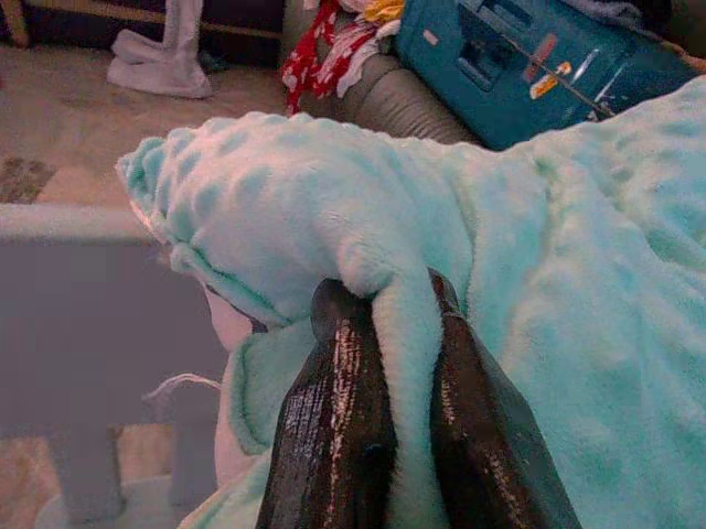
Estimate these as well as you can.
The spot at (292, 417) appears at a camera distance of seven centimetres.
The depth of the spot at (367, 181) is ten centimetres.
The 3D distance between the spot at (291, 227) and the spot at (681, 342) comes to ten centimetres.
